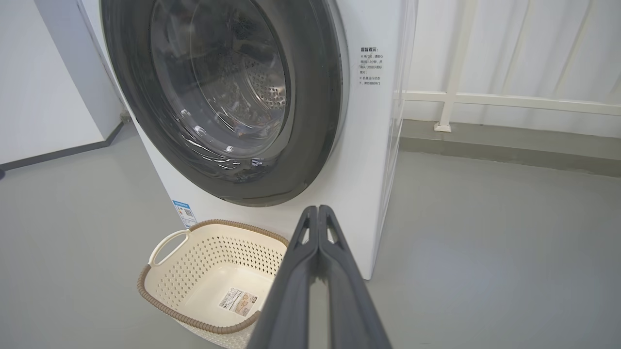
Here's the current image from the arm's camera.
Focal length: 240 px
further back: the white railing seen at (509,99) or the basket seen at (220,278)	white railing
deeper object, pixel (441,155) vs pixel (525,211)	pixel (441,155)
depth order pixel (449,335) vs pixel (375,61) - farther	pixel (449,335)
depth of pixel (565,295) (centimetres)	48.2
